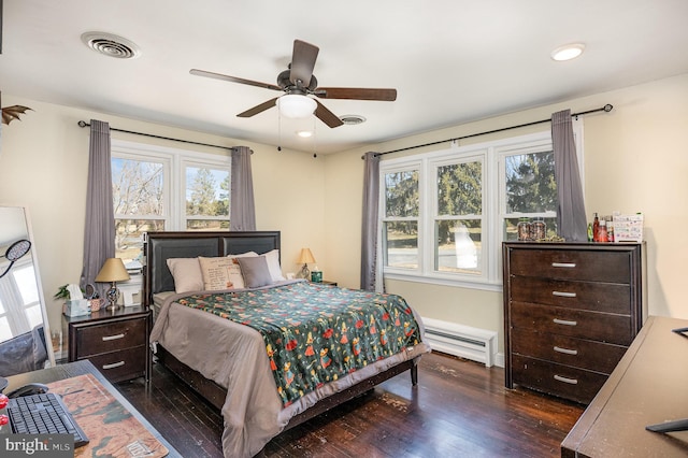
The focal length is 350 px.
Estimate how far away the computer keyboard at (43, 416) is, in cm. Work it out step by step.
Edge pixels: (9, 420), (87, 438)
Real span ≈ 23.5 cm
Span in pixels = √((87 - 9)² + (438 - 420)²) = 80 px
Depth = focal length · real span / span in pixels = 350 · 23.5 / 80 = 102.8 cm
